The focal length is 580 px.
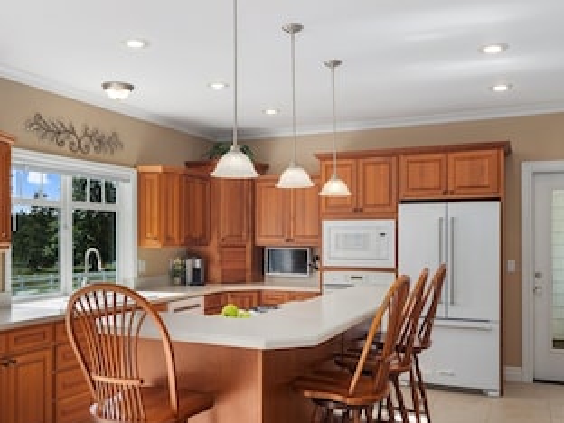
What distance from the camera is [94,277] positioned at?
535 centimetres

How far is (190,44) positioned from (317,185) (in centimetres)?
270

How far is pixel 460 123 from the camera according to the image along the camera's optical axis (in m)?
6.14

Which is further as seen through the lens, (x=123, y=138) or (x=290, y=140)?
(x=290, y=140)

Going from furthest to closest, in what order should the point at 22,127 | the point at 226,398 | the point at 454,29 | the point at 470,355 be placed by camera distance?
the point at 470,355 → the point at 22,127 → the point at 454,29 → the point at 226,398

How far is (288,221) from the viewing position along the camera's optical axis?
6535 mm

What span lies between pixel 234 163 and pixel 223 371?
3.96 feet

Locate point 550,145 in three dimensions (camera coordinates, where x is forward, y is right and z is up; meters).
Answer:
(5.83, 2.56, 0.61)

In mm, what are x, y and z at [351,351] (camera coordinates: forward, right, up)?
(3424, 410, -842)

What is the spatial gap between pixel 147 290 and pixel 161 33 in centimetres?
292

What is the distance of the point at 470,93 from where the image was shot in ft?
17.5

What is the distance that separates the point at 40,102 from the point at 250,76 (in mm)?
1705

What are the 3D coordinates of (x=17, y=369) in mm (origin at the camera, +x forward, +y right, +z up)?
(3574, -1721, -1026)

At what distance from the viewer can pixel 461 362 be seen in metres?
5.38

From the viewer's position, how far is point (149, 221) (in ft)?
19.0

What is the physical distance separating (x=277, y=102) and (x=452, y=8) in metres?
2.37

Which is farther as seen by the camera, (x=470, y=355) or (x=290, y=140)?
(x=290, y=140)

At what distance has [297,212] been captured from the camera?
6.50 m

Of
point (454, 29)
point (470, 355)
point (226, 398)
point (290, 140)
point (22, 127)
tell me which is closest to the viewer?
point (226, 398)

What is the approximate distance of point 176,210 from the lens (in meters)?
5.97

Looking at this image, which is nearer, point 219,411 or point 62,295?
point 219,411

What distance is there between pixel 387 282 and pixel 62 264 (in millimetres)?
3024

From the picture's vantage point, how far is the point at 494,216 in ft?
17.6
